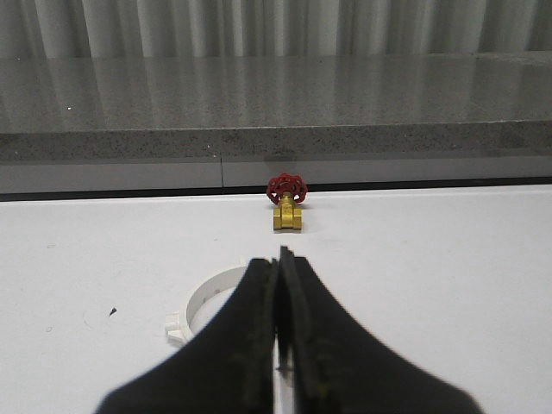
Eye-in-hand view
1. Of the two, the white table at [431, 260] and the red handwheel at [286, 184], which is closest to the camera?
the white table
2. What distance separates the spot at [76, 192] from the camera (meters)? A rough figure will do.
0.58 meters
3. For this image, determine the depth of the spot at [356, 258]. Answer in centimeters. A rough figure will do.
45 centimeters
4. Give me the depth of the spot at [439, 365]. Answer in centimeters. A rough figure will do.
32 centimeters
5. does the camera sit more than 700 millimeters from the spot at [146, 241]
no
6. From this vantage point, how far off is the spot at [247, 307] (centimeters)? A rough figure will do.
9 centimeters
